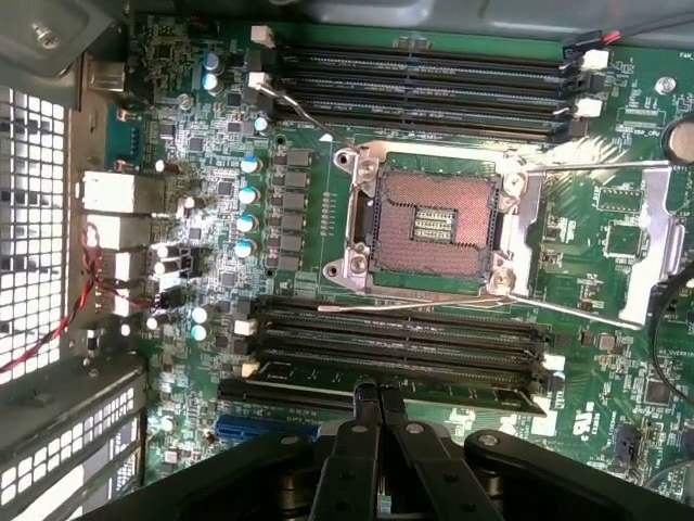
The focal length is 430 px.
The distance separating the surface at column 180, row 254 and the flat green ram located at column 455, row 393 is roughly 154 millimetres.
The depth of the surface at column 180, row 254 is 221 millimetres.
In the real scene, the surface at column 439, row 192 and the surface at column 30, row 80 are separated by 175 millimetres, point to point.
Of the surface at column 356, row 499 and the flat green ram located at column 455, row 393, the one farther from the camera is the flat green ram located at column 455, row 393.
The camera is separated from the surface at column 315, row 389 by 191 millimetres.
